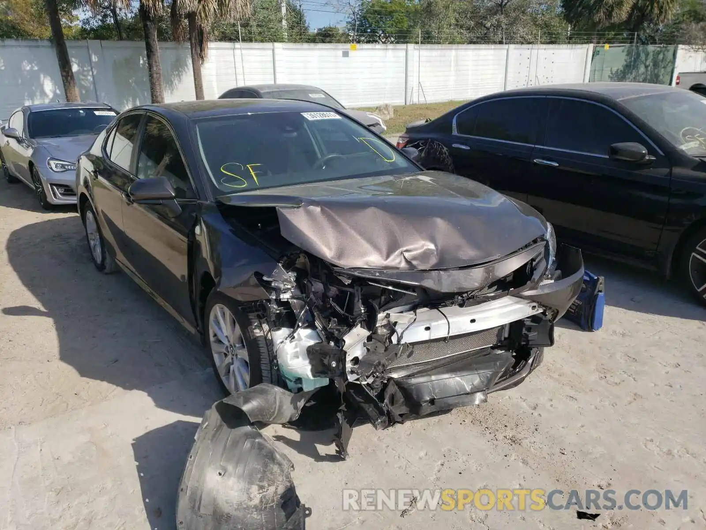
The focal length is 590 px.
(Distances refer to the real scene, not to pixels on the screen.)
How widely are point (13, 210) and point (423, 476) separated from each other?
840cm

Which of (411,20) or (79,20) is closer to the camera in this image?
(79,20)

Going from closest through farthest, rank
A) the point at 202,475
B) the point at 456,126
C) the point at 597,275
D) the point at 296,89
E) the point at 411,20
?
1. the point at 202,475
2. the point at 597,275
3. the point at 456,126
4. the point at 296,89
5. the point at 411,20

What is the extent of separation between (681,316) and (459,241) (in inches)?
109

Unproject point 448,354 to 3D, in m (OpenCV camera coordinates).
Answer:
(0.51, 0.48, 3.12)

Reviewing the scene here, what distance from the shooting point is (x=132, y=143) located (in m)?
4.75

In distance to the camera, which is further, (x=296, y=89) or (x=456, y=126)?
(x=296, y=89)

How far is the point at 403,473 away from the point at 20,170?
9.29 metres

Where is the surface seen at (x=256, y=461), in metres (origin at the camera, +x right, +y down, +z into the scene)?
(-0.45, 0.92, 2.75)

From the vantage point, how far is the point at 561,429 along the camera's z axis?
11.0 feet

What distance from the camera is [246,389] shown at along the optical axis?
3.11 meters

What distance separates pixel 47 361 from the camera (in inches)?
169

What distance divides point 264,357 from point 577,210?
3684 mm

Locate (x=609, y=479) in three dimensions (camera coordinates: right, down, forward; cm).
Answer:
(129, 108, 296)

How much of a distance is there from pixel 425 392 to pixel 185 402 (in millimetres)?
1619

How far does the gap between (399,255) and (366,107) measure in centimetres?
2102

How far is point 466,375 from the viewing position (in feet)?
10.1

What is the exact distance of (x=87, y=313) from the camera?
5.07m

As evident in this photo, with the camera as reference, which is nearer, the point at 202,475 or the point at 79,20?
the point at 202,475

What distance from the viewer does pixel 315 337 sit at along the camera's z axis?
2.85 metres

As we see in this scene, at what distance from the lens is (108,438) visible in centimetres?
336

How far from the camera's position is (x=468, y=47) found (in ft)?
82.7

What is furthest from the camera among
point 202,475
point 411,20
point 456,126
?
point 411,20
